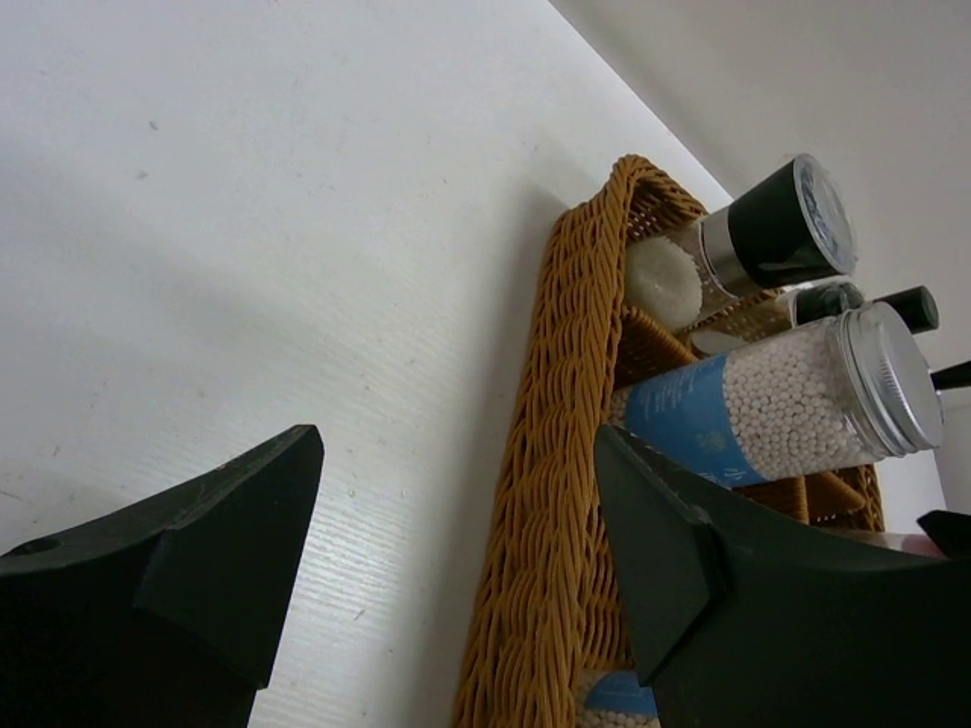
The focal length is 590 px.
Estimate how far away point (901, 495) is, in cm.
64.0
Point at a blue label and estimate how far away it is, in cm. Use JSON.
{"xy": [675, 413], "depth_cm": 25.8}
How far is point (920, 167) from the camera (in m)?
0.559
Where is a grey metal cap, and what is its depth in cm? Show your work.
Location: (888, 367)
Opposite edges: (866, 307), (916, 451)
Apparent size = √((916 − 866)² + (451 − 307)²) = 152 px
Actual size ≈ 5.4 cm
Distance from the camera = focal length × actual size ÷ apparent size = 590 × 5.4 ÷ 152 = 21.0 cm
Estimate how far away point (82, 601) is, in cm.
6.1
